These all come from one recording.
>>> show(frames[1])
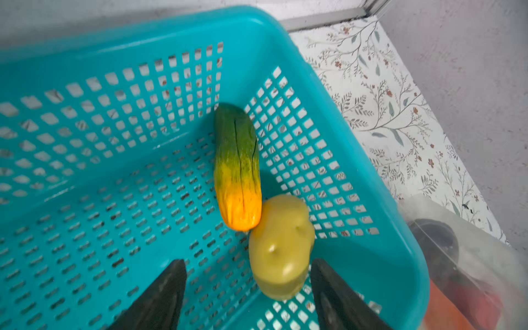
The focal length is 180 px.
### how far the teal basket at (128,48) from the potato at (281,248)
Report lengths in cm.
18.1cm

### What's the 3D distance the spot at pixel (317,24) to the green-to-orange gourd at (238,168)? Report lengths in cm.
35.8cm

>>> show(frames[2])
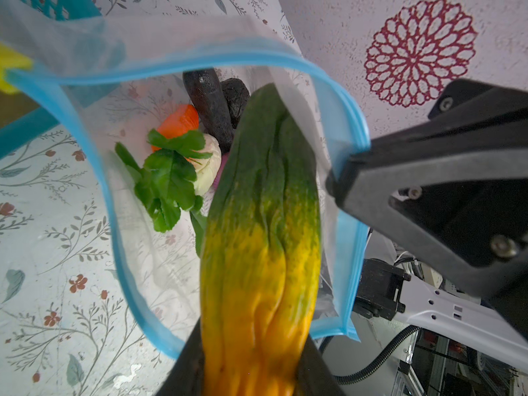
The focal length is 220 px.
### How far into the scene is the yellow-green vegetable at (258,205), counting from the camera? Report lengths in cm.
7.5cm

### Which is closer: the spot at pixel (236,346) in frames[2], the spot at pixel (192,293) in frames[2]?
The spot at pixel (236,346) in frames[2]

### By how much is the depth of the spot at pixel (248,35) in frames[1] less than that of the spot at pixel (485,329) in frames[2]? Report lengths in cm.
15.4cm

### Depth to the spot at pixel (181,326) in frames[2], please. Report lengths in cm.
29.5cm

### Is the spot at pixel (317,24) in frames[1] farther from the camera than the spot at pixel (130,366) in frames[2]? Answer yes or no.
Yes

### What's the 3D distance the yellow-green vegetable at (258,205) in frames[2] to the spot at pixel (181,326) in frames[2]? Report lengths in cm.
29.4cm

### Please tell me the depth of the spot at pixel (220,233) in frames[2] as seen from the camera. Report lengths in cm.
7.5cm

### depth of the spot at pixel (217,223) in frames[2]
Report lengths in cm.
7.7cm

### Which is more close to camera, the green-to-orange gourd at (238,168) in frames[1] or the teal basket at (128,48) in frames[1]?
The teal basket

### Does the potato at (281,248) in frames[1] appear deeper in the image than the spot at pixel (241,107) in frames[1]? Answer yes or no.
No

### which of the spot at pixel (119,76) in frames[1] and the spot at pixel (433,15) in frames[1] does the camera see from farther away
The spot at pixel (433,15) in frames[1]

